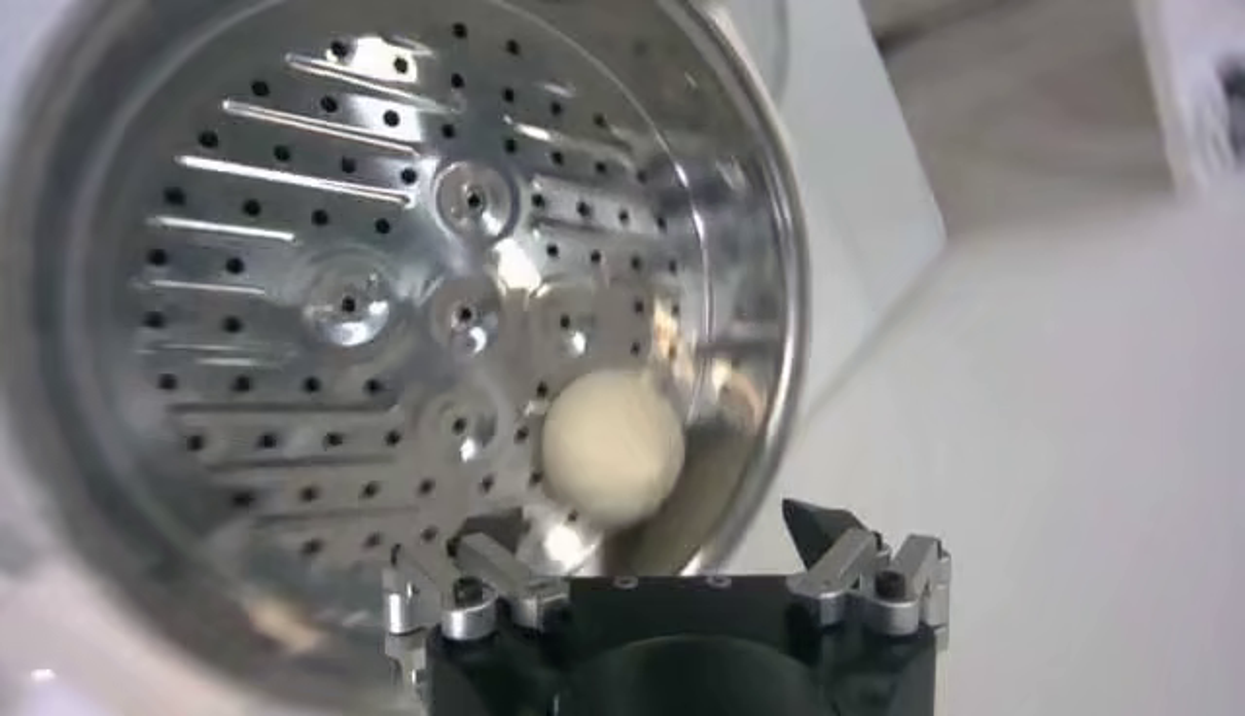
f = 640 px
[request] Test: the pale bun width greater than 140 mm?
[reply] no
